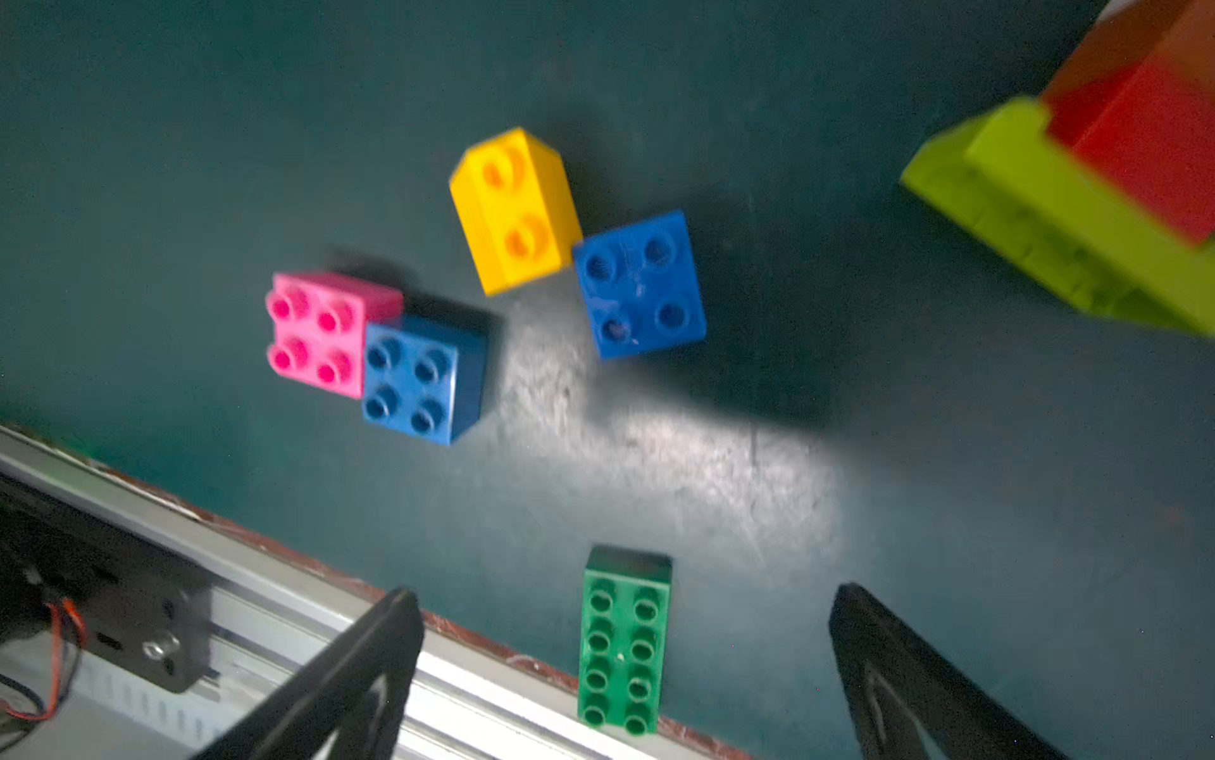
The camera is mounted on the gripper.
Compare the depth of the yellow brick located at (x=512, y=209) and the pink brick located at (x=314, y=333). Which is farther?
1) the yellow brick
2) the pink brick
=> 2)
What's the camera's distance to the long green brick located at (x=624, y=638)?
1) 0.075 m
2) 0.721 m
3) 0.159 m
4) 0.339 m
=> 3)
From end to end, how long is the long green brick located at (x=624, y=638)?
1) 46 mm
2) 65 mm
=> 2)
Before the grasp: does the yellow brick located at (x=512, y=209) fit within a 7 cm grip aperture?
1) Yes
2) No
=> 1)
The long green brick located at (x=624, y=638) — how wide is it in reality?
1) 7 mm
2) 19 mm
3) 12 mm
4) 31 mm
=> 4)
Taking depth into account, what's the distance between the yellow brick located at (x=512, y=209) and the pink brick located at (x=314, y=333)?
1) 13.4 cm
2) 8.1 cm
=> 2)
